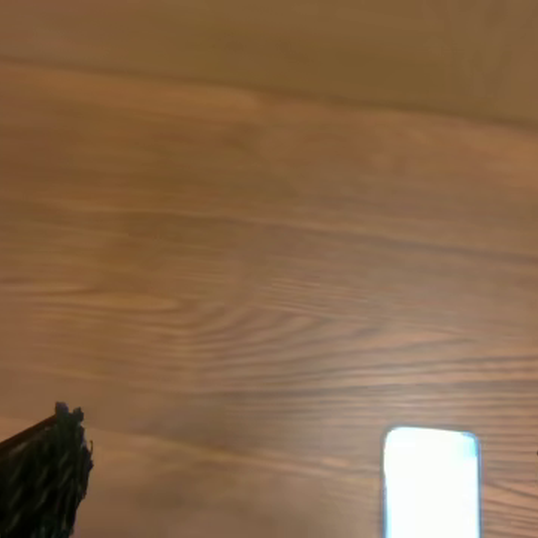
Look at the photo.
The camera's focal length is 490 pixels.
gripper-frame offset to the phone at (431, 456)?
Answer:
93 mm right, then 249 mm down, then 227 mm forward
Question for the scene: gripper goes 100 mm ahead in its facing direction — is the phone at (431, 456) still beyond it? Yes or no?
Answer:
Yes
